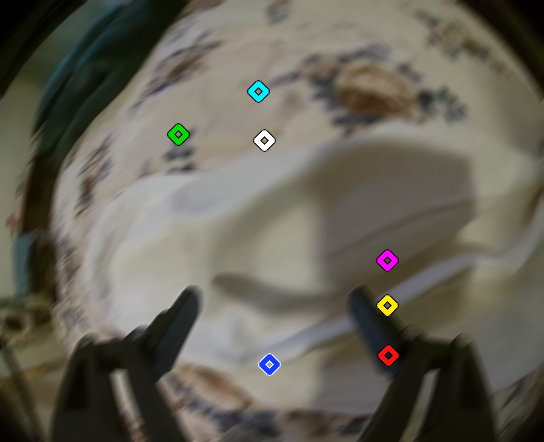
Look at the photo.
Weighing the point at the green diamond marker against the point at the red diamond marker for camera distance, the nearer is the point at the red diamond marker.
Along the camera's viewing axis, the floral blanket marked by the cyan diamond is 21 cm out.
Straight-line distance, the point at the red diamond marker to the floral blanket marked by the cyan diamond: 27 cm.
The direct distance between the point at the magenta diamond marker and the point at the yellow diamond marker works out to 3 cm.
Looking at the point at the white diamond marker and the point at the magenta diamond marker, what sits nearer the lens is the point at the magenta diamond marker.
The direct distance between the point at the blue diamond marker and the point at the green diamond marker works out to 28 cm.
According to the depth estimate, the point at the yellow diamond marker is 12 cm from the camera.
